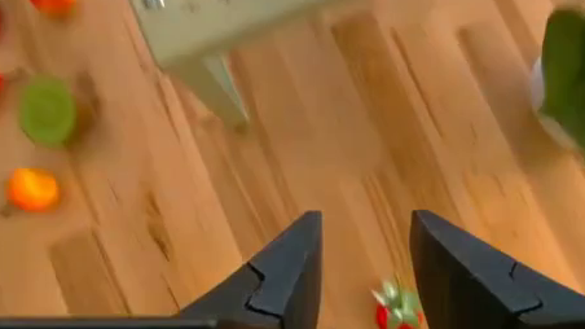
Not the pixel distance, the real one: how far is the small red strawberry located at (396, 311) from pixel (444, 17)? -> Best guess: 230 millimetres.
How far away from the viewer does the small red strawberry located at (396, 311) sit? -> That's 299 millimetres.
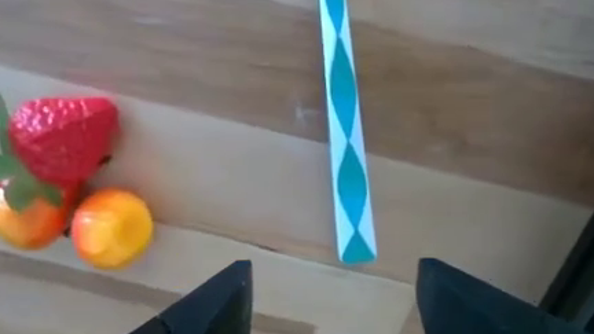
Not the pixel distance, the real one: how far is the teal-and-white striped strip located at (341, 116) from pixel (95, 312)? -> Best guess: 152 millimetres.
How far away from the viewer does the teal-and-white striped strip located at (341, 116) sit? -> That's 147 millimetres.
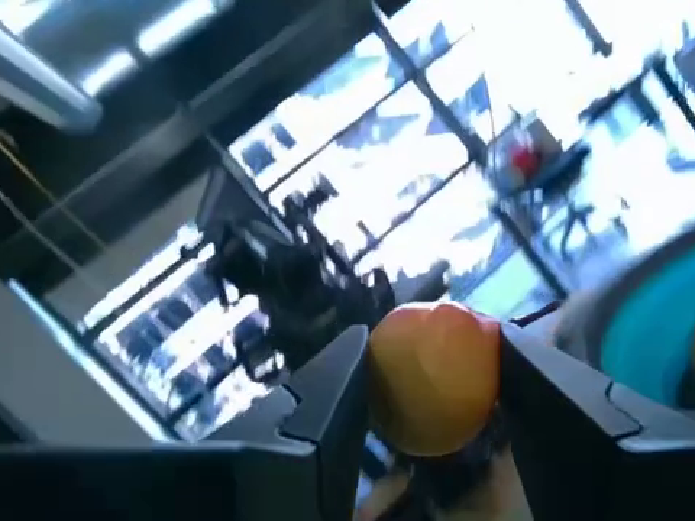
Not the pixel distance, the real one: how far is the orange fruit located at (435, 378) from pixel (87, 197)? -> Best guess: 3802 millimetres.
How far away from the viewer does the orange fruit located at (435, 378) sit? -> That's 87 millimetres.
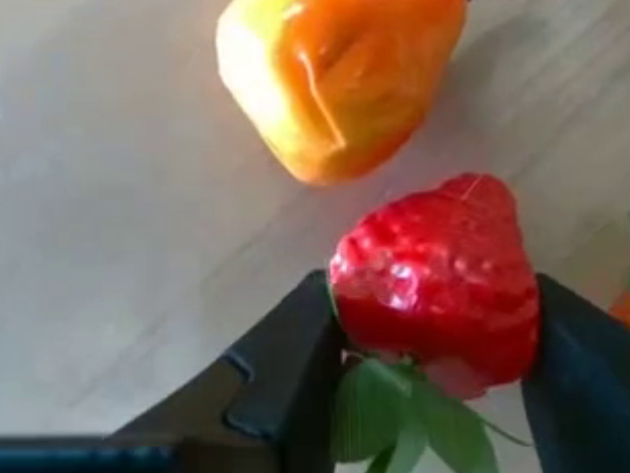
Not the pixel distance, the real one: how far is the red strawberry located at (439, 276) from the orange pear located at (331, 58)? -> Best guess: 31 millimetres.
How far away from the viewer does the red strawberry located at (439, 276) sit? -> That's 87 millimetres.
